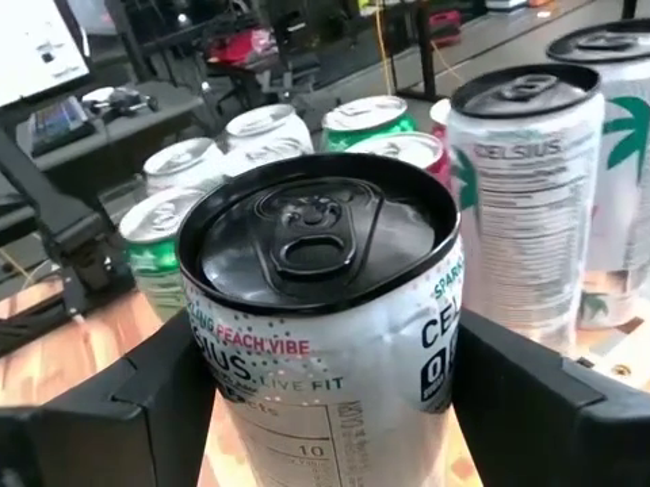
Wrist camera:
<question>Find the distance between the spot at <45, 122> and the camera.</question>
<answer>114.1 cm</answer>
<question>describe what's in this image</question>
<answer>A gripper's black fingers are around a white Celsius peach vibe can with a black lid, with more drink cans behind it on a wooden surface and a cluttered workspace with a monitor in the background.</answer>
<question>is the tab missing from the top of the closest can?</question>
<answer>No, the tab is still on it.</answer>
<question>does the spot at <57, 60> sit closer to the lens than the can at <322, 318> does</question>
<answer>no</answer>
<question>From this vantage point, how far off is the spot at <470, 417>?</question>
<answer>8.6 cm</answer>
